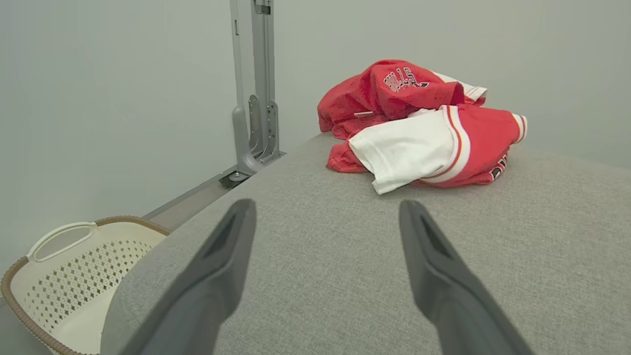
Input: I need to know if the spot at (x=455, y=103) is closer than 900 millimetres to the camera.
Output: Yes
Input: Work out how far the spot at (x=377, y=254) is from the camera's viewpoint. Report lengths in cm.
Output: 29.1 centimetres
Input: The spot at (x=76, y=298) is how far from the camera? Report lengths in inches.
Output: 22.9 inches
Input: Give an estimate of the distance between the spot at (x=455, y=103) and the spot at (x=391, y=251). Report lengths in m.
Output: 0.237 metres
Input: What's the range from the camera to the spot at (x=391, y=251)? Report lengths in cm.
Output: 29.2 centimetres
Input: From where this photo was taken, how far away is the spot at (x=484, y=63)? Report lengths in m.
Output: 0.705 metres
